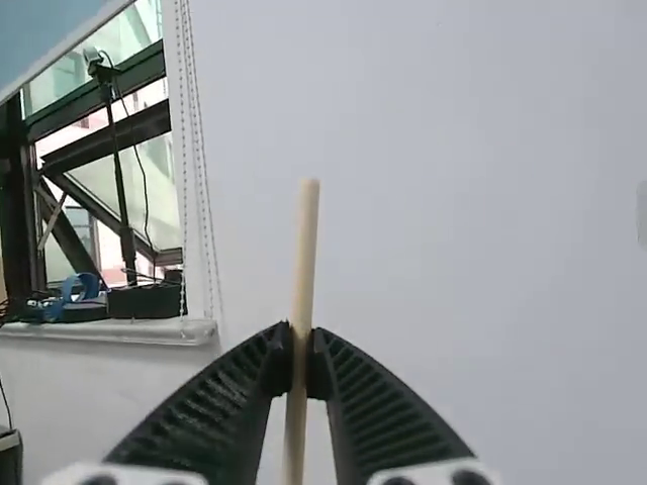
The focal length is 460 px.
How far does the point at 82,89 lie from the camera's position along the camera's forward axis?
4.007 ft

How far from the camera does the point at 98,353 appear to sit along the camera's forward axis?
82.9cm

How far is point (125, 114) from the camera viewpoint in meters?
1.13

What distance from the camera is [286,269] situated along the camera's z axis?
603 mm

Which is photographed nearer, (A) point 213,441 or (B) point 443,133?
(A) point 213,441

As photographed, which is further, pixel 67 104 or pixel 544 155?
pixel 67 104

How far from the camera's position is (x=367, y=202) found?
1.738 ft

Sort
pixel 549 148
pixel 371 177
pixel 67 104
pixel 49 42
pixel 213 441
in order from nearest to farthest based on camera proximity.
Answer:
pixel 213 441 → pixel 549 148 → pixel 371 177 → pixel 49 42 → pixel 67 104

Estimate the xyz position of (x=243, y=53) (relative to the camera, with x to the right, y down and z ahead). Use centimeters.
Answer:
(-10.6, -25.7, 64.1)

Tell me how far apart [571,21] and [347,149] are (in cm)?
25.0

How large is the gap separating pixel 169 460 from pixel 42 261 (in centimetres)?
157.4

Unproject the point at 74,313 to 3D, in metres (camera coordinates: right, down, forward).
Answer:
(-0.497, 0.154, 0.937)

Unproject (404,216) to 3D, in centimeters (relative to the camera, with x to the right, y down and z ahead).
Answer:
(9.4, -2.3, 50.3)

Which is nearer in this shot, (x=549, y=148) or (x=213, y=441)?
(x=213, y=441)

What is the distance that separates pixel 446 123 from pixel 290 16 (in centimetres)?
26.4

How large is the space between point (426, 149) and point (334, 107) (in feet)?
0.44

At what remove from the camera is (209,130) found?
2.227 ft

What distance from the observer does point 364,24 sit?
1.739ft

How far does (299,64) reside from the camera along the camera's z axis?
58.5cm

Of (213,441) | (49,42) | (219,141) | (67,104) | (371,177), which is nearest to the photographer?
(213,441)

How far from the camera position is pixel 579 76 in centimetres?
40.4

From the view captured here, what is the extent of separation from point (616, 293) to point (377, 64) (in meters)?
0.33

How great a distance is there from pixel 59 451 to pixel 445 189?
37.19 inches
